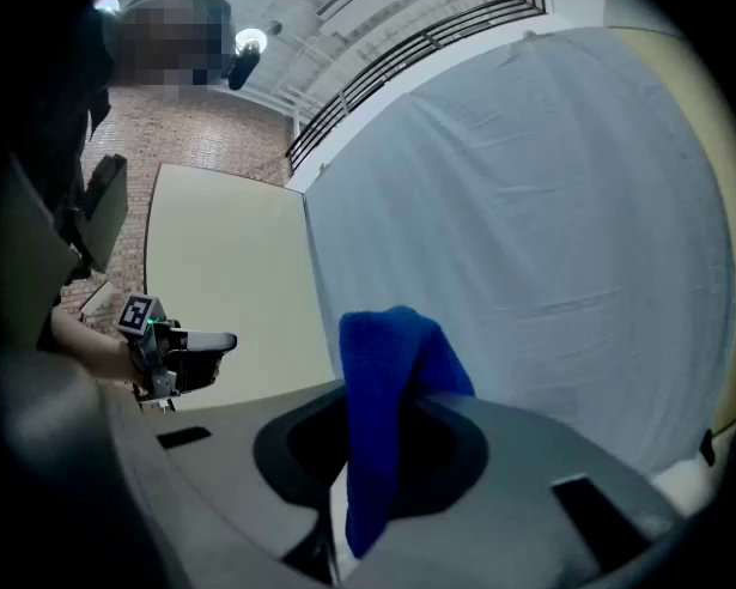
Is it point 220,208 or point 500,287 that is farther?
point 220,208

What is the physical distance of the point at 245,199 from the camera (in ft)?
2.59

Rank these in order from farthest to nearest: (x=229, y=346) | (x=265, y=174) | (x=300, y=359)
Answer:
(x=265, y=174) → (x=300, y=359) → (x=229, y=346)

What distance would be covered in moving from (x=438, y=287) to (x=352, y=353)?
54.5 centimetres

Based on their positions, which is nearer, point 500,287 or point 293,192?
point 500,287

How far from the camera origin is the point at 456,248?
0.51 meters

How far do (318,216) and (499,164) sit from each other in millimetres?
892

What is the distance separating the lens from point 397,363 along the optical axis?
84 mm

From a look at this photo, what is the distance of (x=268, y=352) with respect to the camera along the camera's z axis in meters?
0.81

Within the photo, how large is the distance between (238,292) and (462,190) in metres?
0.98

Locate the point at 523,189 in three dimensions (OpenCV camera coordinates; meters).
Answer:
(0.412, -0.278, 0.343)

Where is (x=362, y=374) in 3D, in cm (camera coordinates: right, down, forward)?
(-0.3, 3.9, 8.4)

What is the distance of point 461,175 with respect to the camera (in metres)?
0.45

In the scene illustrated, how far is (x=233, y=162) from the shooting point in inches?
69.29

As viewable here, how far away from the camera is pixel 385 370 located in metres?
0.08

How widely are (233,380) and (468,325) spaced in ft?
3.18

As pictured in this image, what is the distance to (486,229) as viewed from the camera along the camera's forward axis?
0.44m

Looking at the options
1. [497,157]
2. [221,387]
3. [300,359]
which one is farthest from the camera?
[300,359]

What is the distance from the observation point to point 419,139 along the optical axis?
19.78 inches

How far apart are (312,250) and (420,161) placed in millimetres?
768

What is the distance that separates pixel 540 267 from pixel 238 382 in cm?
118.0

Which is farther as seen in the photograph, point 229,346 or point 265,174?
point 265,174

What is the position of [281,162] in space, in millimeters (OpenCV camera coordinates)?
(-1351, -2036, 2270)
